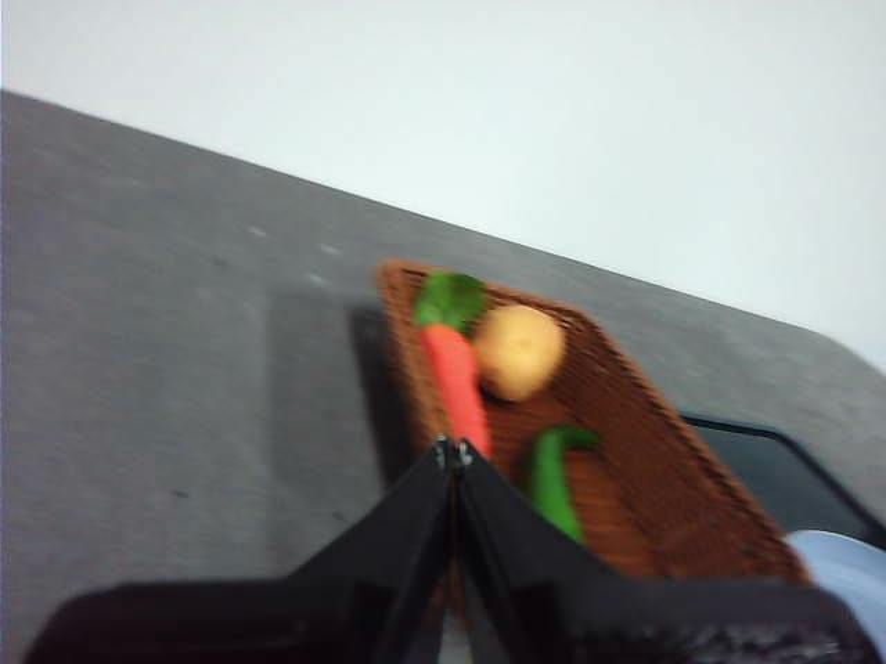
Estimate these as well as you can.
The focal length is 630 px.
Of the two candidates, the green pepper @ (553, 477) and the brown wicker basket @ (692, 524), the one nearest the TCP is the green pepper.
